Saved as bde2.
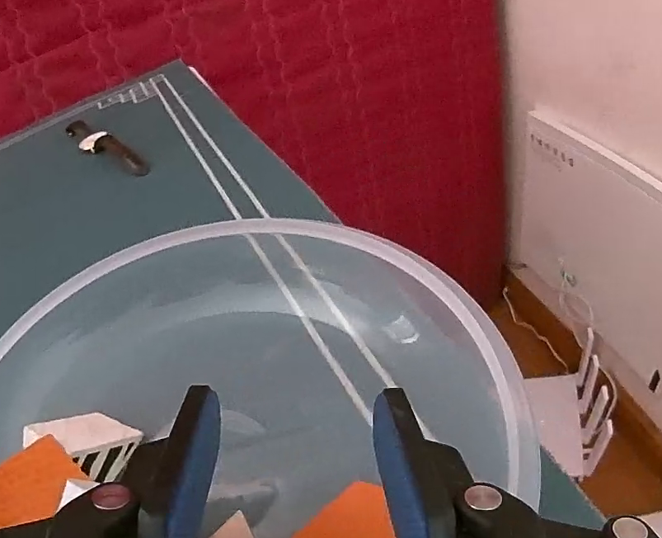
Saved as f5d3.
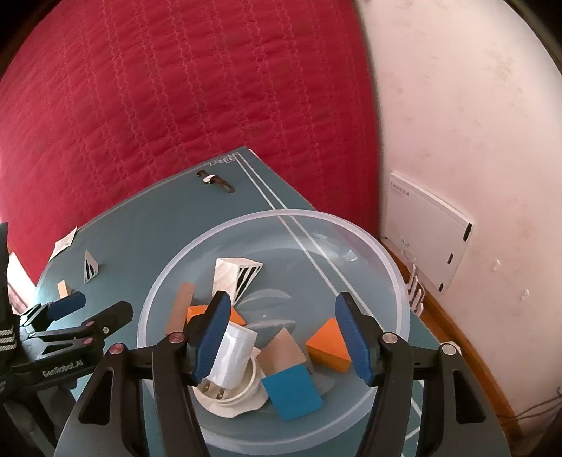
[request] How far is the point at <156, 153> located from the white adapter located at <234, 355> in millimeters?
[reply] 609
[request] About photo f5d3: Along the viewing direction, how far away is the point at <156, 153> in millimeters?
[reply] 520
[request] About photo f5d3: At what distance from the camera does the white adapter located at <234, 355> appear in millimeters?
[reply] 121
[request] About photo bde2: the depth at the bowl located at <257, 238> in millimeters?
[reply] 233
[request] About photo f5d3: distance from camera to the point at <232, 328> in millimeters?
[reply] 130
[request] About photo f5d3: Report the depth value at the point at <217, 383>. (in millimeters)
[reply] 113
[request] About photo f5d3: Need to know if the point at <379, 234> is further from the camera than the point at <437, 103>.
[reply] yes
